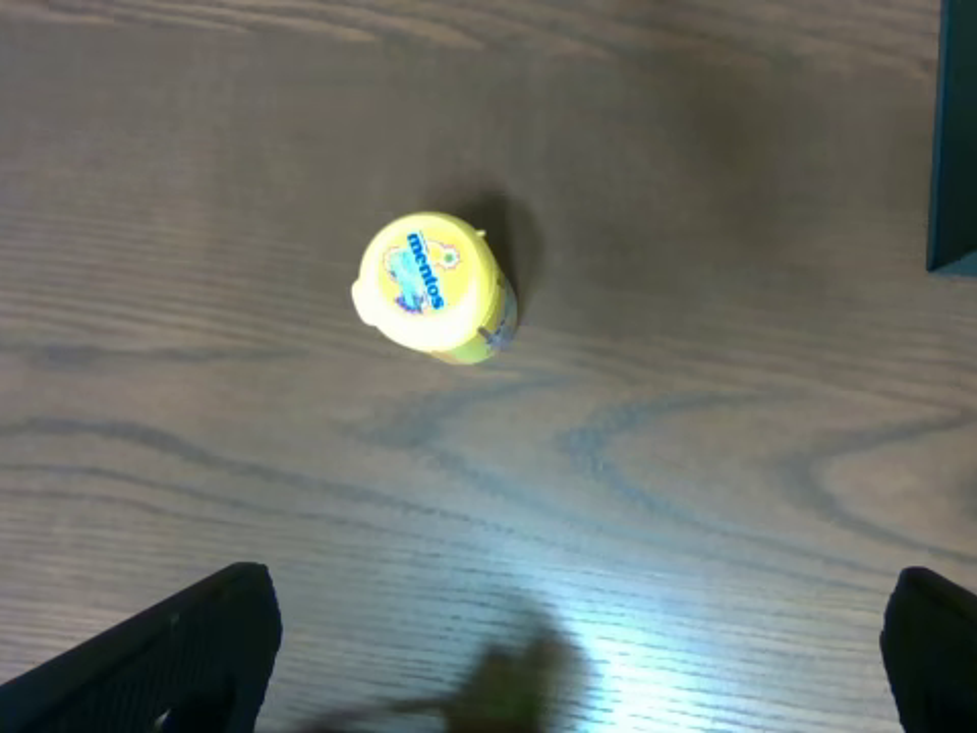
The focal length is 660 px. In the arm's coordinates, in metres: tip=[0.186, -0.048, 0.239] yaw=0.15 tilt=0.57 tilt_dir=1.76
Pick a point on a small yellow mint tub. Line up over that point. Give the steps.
Small yellow mint tub: pixel (432, 288)
Where the gripper would land: (583, 486)
Offset right in the image ≈ -0.060 m
Offset up in the image ≈ 0.083 m
Image right, in the arm's axes = (cos(yaw), sin(yaw)) = (cos(0.15), sin(0.15)) = (0.989, 0.149)
Image up, in the arm's axes = (-sin(yaw), cos(yaw)) = (-0.149, 0.989)
Move = offset right * image right + offset up * image up = -0.060 * (0.989, 0.149) + 0.083 * (-0.149, 0.989) = (-0.072, 0.073) m
New position = tip + move = (0.186, -0.048) + (-0.072, 0.073) = (0.114, 0.025) m
Length of the move = sqrt((-0.072)^2 + 0.073^2) = 0.103 m
Already lined up (within 0.02 m)? 0.103 >= 0.02, so no
